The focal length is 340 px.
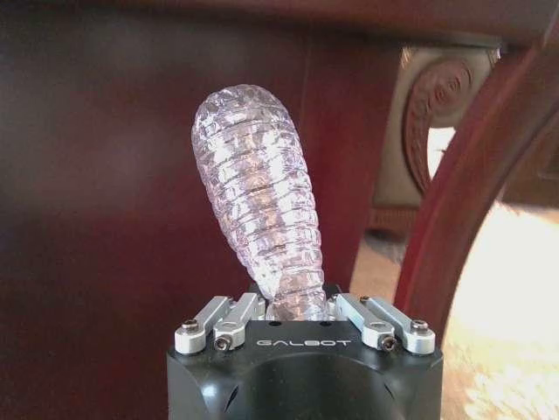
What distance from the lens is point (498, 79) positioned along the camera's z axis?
0.998 ft

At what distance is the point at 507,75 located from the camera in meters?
0.297

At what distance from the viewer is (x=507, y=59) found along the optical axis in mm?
295
